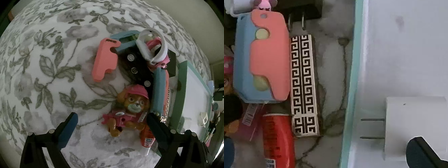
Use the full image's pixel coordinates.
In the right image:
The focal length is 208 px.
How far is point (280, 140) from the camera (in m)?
0.140
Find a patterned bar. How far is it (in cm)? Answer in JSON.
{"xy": [305, 85], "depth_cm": 15.1}
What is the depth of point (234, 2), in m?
0.150
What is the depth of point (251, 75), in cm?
13.6
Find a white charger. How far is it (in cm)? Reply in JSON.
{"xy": [415, 122], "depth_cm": 11.5}
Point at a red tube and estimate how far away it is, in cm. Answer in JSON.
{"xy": [278, 142], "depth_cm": 13.9}
